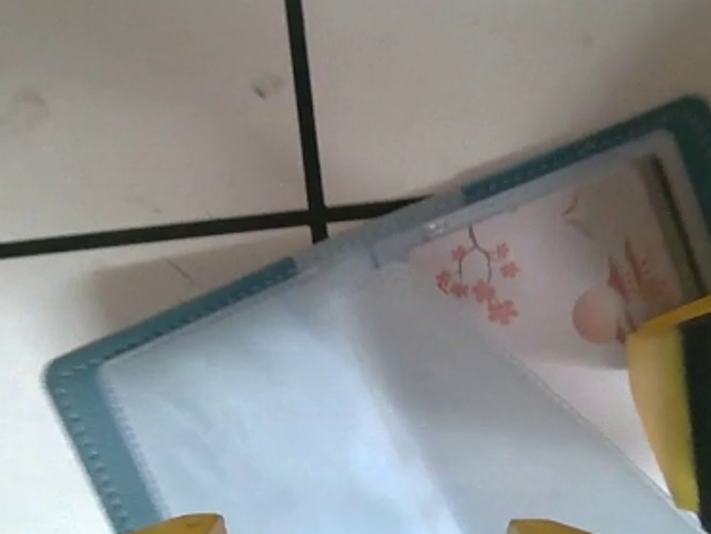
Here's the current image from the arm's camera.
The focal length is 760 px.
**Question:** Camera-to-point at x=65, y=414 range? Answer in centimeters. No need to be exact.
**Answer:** roughly 16 centimetres

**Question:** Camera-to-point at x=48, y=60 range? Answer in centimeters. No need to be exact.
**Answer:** roughly 17 centimetres

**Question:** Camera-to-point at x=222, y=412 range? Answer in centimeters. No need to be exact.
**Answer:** roughly 16 centimetres

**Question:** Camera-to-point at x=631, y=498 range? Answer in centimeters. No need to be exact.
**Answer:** roughly 18 centimetres

